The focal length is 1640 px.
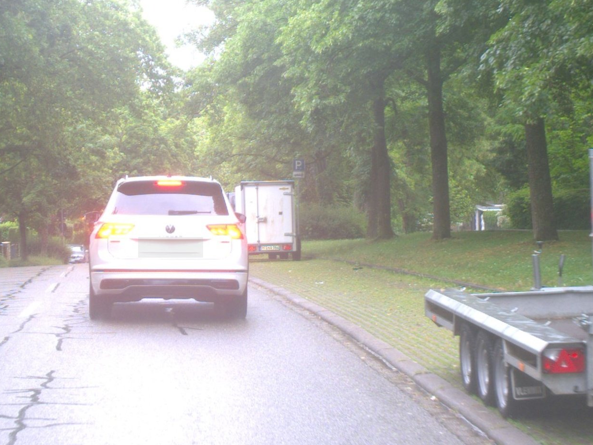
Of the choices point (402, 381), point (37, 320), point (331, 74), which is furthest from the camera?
point (331, 74)

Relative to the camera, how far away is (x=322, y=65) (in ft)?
91.3

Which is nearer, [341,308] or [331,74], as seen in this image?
[341,308]

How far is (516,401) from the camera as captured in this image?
34.3ft

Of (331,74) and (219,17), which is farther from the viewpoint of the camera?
(219,17)

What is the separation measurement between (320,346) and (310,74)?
12.5 meters

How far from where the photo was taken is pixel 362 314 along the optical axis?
762 inches

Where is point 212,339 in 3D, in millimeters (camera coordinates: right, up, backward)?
(-877, -1214, -17146)

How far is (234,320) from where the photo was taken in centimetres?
1831

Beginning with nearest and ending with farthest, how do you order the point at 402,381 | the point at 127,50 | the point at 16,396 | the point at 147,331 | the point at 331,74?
the point at 16,396, the point at 402,381, the point at 147,331, the point at 331,74, the point at 127,50

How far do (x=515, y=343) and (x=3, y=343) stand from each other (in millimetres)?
7606

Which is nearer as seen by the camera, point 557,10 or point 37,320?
point 37,320

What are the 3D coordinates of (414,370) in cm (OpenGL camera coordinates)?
(97, -121, -1357)

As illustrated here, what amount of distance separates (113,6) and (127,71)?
255 centimetres

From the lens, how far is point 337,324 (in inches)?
728

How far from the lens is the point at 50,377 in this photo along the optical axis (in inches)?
502

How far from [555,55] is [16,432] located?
46.6 ft

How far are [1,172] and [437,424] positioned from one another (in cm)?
6767

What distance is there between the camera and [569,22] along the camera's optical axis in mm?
21755

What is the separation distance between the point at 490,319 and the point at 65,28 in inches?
1415

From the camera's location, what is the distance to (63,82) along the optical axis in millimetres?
60075

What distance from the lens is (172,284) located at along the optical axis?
17.7 m

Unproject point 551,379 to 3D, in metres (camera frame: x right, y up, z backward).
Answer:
(1.39, -0.85, -9.03)
